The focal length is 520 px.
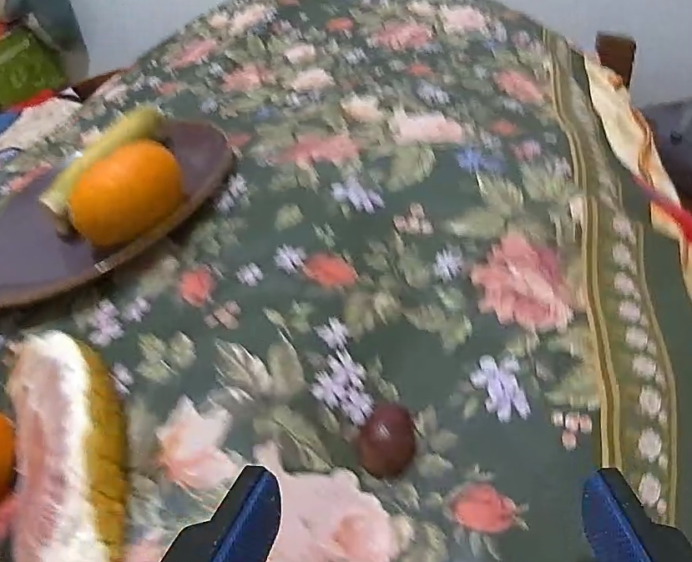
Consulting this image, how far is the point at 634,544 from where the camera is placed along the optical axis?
2.76 inches

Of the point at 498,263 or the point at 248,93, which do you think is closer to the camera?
the point at 498,263

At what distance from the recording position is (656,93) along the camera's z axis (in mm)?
1327

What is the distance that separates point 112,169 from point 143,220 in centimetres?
3.1

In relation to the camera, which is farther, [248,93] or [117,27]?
[117,27]

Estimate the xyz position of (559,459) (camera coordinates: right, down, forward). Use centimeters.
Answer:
(7.3, 6.1, 16.0)

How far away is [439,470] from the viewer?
167 millimetres

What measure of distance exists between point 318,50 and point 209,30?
0.193 metres

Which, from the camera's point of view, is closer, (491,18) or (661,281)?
(661,281)

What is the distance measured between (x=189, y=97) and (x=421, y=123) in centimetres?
24.7

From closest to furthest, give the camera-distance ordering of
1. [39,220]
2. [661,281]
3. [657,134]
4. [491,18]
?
[661,281] → [39,220] → [491,18] → [657,134]

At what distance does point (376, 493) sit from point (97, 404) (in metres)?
0.105

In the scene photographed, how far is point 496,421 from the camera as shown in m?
0.176

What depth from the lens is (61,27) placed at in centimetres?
140.1

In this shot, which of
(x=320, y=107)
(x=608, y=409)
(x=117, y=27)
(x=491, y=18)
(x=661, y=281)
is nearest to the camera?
(x=608, y=409)

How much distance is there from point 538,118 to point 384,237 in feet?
0.643

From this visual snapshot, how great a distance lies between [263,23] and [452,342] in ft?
1.579

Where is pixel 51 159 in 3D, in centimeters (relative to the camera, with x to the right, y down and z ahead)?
(-27.3, -11.7, 41.1)

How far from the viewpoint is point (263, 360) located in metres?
0.196

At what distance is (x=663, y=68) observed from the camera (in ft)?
4.159

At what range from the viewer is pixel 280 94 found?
1.466 feet

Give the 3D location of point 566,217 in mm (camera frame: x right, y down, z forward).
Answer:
(112, -35, 248)

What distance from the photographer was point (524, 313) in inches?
8.39
